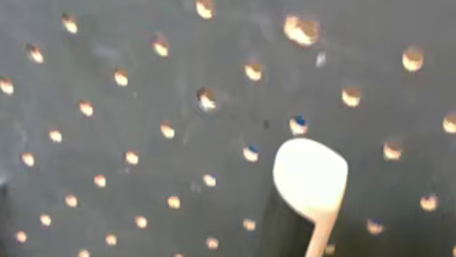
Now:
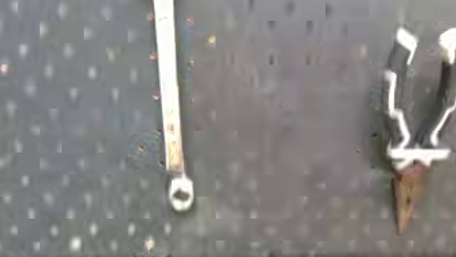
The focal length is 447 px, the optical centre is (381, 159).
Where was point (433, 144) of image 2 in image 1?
out of view
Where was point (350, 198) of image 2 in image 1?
out of view
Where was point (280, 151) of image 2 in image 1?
out of view
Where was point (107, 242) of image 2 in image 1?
out of view
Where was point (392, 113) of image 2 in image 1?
out of view
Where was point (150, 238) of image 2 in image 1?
out of view
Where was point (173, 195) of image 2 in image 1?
out of view
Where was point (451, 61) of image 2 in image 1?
out of view
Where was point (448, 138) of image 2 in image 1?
out of view
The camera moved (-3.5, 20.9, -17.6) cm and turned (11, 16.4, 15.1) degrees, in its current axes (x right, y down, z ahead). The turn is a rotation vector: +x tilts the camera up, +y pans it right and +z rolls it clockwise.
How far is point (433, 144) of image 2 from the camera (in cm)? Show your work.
Same point in image 1: out of view, so can't triangulate
Estimated depth ≈ 34.8 cm
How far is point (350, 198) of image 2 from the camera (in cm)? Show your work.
Same point in image 1: out of view, so can't triangulate
Estimated depth ≈ 36.0 cm
